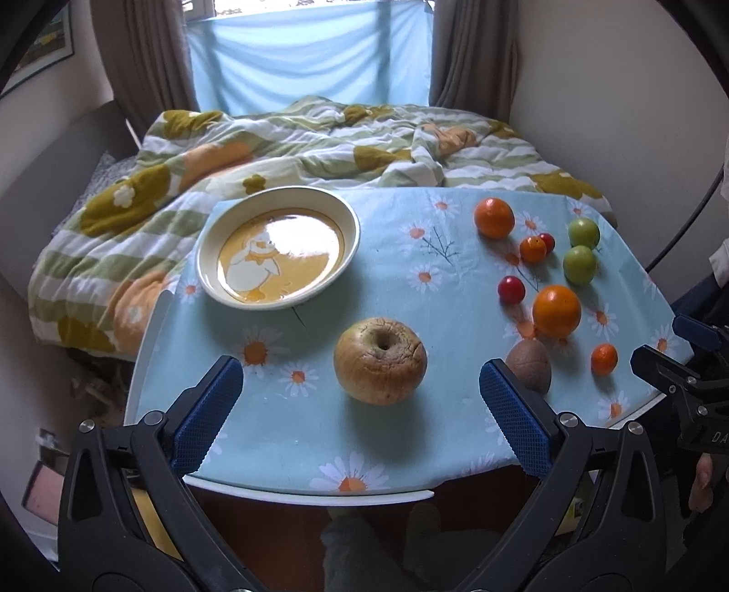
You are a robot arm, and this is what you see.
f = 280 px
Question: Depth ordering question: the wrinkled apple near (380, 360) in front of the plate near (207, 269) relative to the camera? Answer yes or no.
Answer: Yes.

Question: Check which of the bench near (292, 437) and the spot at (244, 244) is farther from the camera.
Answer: The spot at (244, 244).

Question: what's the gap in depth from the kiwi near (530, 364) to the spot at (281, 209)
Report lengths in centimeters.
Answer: 17.1 centimetres.

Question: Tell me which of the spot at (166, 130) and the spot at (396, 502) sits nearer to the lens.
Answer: The spot at (396, 502).

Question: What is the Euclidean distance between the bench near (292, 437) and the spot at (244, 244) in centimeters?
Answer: 24.2 centimetres.

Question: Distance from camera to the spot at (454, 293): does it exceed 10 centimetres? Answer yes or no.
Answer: Yes.

